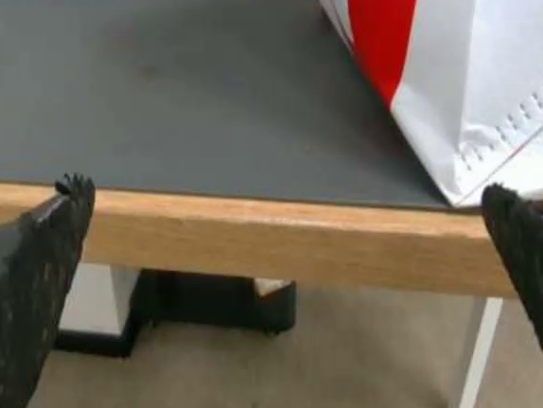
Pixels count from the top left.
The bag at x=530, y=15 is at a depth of 18.7 cm.
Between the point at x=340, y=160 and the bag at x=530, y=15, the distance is 9.8 cm.
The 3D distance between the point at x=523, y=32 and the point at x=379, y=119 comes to 10.0 cm.
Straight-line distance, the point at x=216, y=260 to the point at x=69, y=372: 109.7 cm.
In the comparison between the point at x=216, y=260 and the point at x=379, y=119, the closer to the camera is the point at x=216, y=260.
